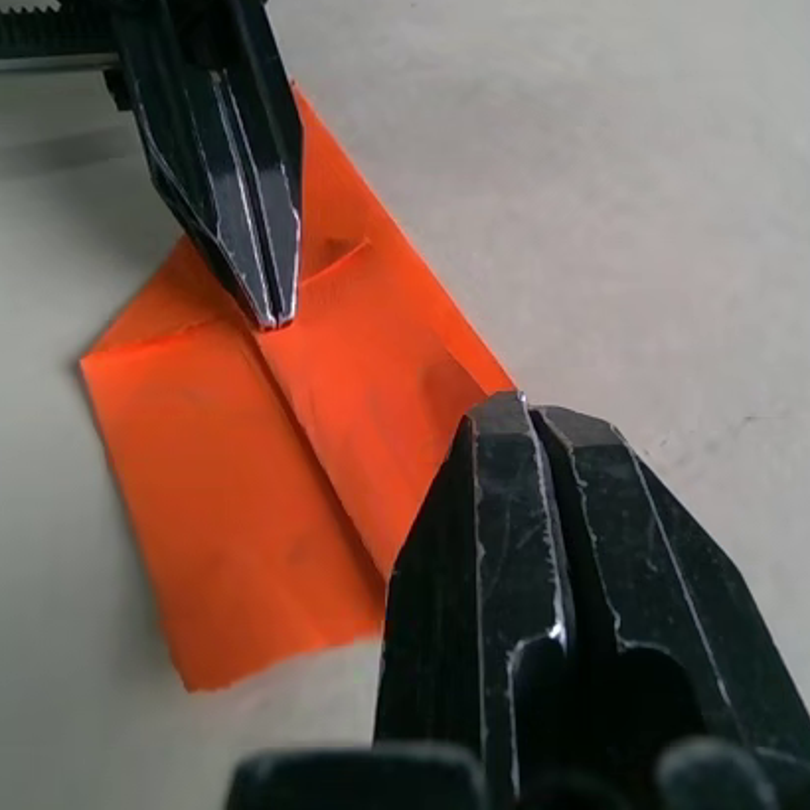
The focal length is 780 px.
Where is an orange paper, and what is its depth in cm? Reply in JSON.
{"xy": [275, 455], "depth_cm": 14.1}
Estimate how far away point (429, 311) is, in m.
0.16
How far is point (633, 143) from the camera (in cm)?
20.7
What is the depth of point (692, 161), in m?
0.20
